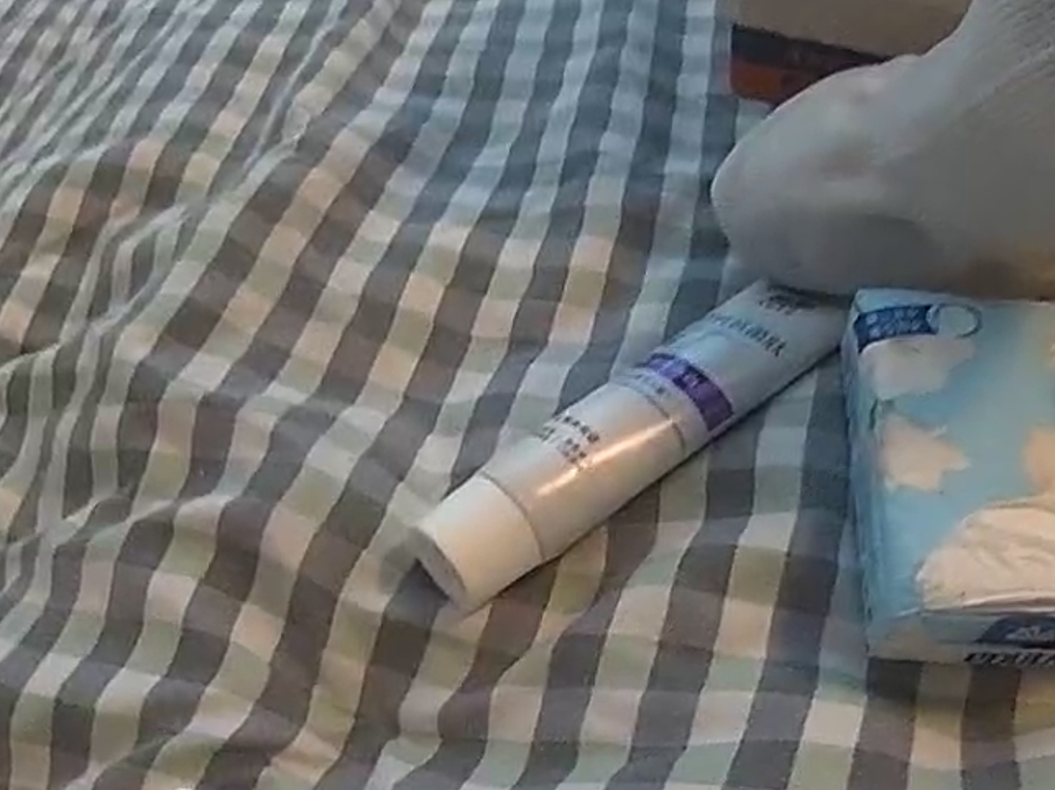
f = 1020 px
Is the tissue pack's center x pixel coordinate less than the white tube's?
No
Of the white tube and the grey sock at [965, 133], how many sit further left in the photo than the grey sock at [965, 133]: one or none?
One
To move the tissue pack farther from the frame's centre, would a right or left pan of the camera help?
Left
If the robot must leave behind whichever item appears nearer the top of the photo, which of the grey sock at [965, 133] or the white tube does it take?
The white tube
